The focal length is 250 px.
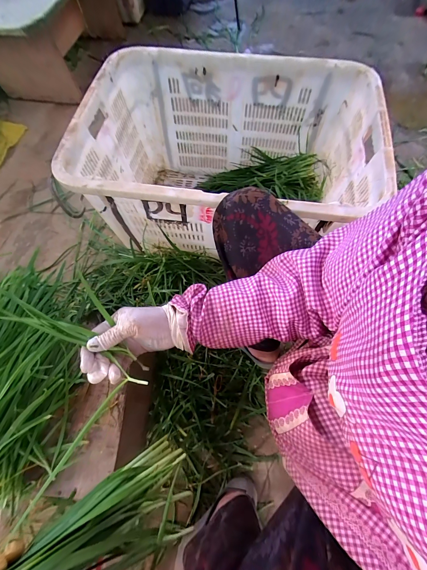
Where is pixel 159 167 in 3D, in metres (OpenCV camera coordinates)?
(-0.203, -0.442, 0.936)

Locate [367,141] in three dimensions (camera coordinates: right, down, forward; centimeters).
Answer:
(36.3, -33.8, 58.7)

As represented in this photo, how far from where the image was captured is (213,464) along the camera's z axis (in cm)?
59.3

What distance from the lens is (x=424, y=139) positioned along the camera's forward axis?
102.3 centimetres

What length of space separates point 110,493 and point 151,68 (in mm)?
863

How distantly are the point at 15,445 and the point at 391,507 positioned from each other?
0.526m

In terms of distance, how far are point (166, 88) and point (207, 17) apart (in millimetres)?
898

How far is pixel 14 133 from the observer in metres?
1.012

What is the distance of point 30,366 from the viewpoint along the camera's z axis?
1.469 ft

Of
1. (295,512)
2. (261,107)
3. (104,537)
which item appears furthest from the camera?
(261,107)

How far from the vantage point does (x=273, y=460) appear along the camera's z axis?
23.60 inches

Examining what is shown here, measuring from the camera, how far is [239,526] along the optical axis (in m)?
0.390

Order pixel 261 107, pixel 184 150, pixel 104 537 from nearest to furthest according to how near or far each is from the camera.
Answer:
pixel 104 537 → pixel 261 107 → pixel 184 150

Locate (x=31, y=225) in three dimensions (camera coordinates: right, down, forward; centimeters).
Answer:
(-63.2, -20.6, 86.2)

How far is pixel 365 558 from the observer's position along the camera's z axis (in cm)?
24.9

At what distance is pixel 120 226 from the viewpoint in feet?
2.138

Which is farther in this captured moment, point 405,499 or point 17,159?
point 17,159

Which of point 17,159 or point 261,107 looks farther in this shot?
point 17,159

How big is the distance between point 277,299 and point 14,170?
46.69 inches

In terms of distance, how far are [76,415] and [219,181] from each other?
0.772 meters

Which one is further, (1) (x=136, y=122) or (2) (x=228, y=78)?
(1) (x=136, y=122)

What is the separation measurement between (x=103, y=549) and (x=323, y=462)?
0.236 meters

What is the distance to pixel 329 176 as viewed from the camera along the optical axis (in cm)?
76.5
